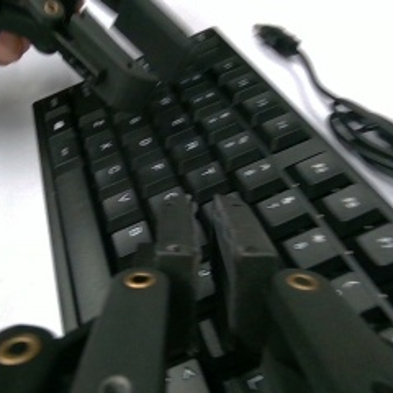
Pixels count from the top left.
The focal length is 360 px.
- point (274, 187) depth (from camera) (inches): 6
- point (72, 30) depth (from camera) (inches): 6
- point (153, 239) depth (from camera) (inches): 5
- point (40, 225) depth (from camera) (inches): 7
